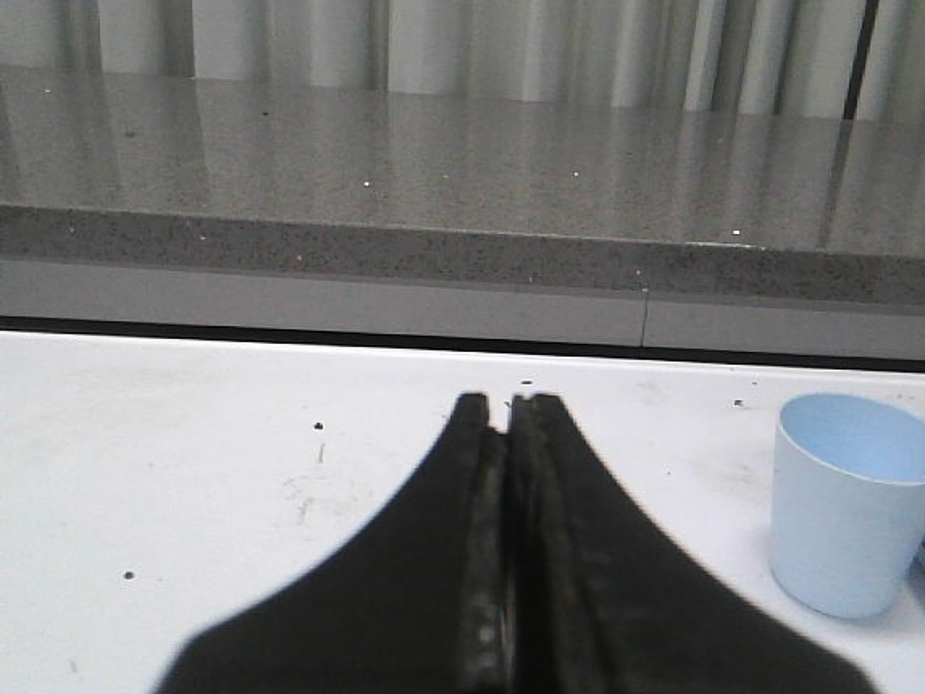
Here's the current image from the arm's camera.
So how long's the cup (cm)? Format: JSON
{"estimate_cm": 10.3}
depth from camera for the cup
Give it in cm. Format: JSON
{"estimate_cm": 33.7}
